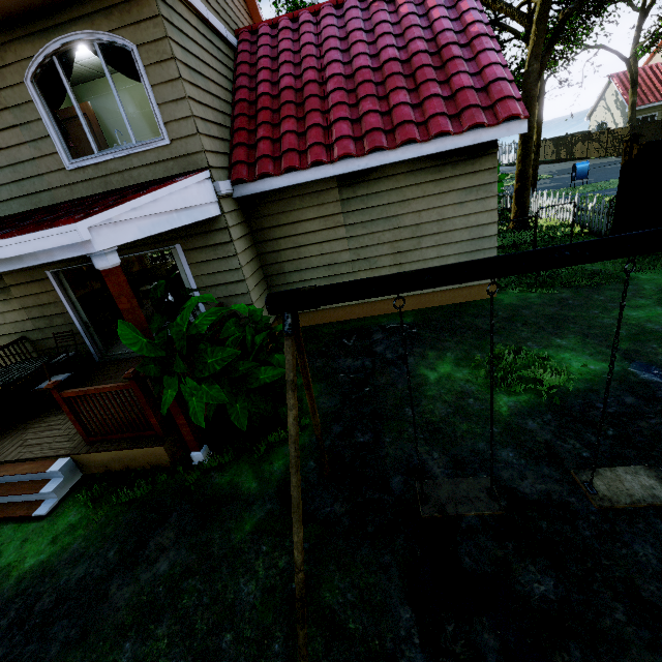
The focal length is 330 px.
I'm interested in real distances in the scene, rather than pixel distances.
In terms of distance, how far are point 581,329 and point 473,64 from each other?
5113 millimetres

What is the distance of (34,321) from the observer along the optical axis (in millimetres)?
7215

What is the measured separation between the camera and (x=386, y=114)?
6.07m

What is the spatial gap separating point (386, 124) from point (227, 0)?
551 centimetres

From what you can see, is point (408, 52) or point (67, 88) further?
point (408, 52)

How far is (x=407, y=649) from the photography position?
2322 mm

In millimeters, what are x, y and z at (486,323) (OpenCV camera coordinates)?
(2961, -148, 6297)

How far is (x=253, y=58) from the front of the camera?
7488mm

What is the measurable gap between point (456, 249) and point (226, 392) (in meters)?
5.50

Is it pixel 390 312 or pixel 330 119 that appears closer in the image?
pixel 330 119

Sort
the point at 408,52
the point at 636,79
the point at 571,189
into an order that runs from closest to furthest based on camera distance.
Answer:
the point at 408,52 → the point at 571,189 → the point at 636,79

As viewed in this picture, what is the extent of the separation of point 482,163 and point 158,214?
222 inches

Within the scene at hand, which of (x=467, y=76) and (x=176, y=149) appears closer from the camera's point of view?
(x=176, y=149)

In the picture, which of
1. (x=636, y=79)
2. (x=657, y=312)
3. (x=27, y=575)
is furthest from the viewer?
(x=636, y=79)

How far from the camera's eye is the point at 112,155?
5.63 m

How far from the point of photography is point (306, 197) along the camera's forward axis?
22.0 feet

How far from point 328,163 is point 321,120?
103cm

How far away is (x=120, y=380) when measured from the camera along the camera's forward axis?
6391 millimetres

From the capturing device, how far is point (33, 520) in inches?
161

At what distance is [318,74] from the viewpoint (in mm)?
6797

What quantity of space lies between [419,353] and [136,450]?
179 inches

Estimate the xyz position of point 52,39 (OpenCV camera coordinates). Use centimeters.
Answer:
(-420, -439, 499)

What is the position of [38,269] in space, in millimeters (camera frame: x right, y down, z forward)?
(-5890, -1241, 6672)
